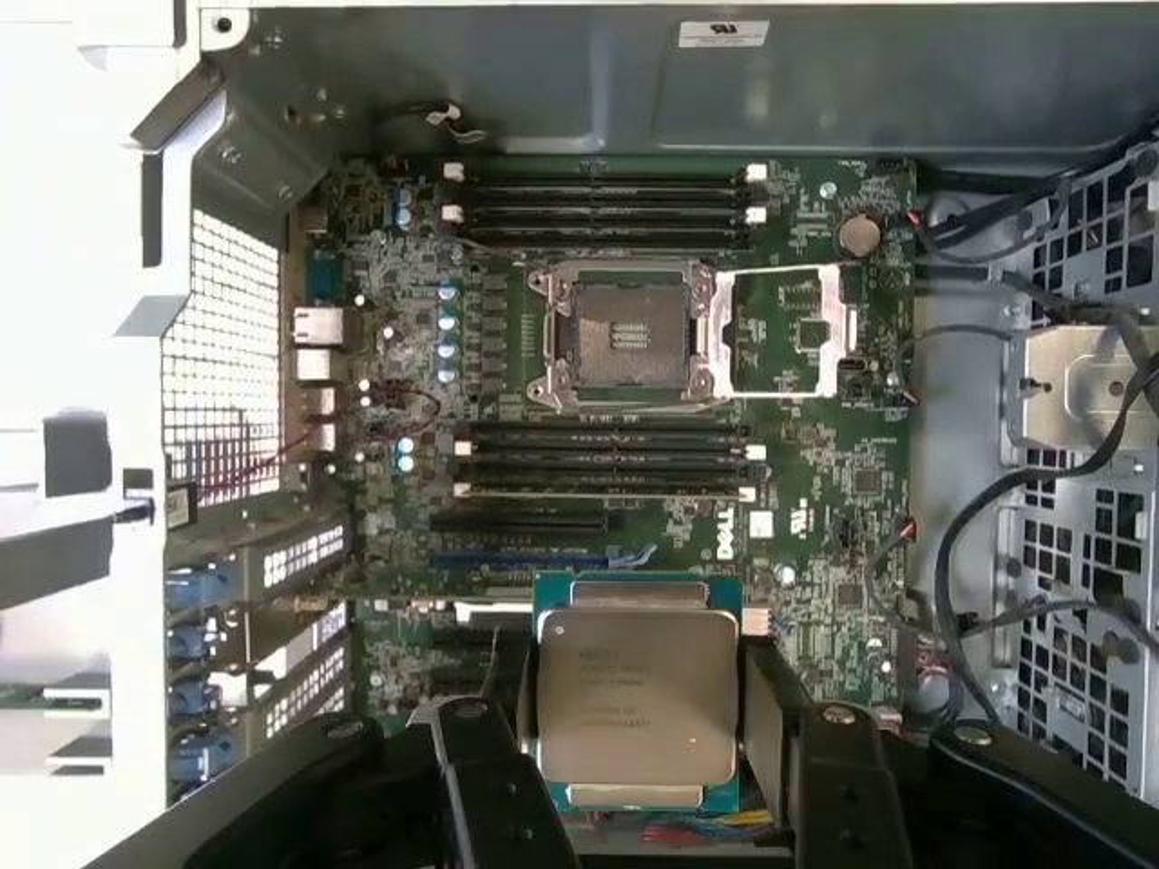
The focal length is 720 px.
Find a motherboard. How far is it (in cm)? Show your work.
Pixel: (622, 362)
Edges: (341, 441), (908, 441)
Span in pixels = 908 - 341 = 567 px
Physical span ~ 28.9 cm
Depth = focal length * physical span / span in pixels = 720 * 28.9 / 567 = 36.7 cm
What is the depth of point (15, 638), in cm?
39.4
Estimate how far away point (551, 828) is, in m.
0.080
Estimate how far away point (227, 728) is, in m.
0.260
